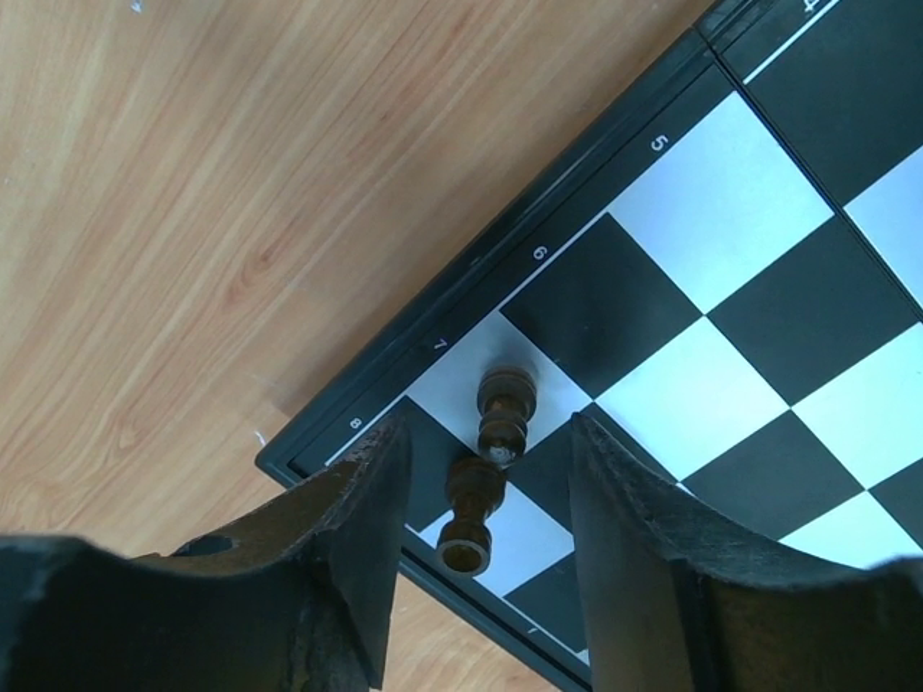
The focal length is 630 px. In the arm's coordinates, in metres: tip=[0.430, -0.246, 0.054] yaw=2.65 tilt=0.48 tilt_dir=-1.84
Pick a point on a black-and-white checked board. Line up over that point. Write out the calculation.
Black-and-white checked board: pixel (801, 291)
Going straight down, the gripper lands at: (490, 423)
Offset right in the image ≈ 0.071 m
Offset up in the image ≈ 0.032 m
Image right, in the arm's axes = (cos(yaw), sin(yaw)) = (cos(2.65), sin(2.65)) = (-0.882, 0.472)
Image up, in the arm's axes = (-sin(yaw), cos(yaw)) = (-0.472, -0.882)
Move = offset right × image right + offset up × image up = 0.071 × (-0.882, 0.472) + 0.032 × (-0.472, -0.882) = (-0.078, 0.005) m
Goal = tip + move = (0.430, -0.246) + (-0.078, 0.005) = (0.352, -0.241) m
Distance to move = √((-0.078)² + 0.005²) = 0.078 m
Lined up before moving (within 0.02 m)? 0.078 ≥ 0.02, so no
